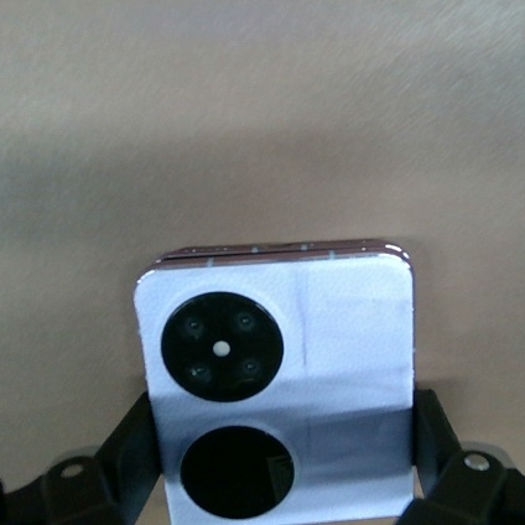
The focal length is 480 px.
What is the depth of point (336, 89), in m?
0.12
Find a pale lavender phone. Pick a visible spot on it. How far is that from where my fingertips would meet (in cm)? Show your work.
Where the fingertips would meet: pixel (289, 404), depth ≈ 16.4 cm
Pale lavender phone: pixel (281, 352), depth ≈ 12.2 cm
Forward = object depth - fingertip depth = 12.2 - 16.4 = -4.2 cm
Right of the fingertips ≈ 0.1 cm
Down from the fingertips ≈ -2.9 cm
Distance = √(forward² + right² + down²) = √((-4.2)² + 0.1² + (-2.9)²) = 5.1 cm
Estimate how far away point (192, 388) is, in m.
0.12
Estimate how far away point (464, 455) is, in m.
0.11
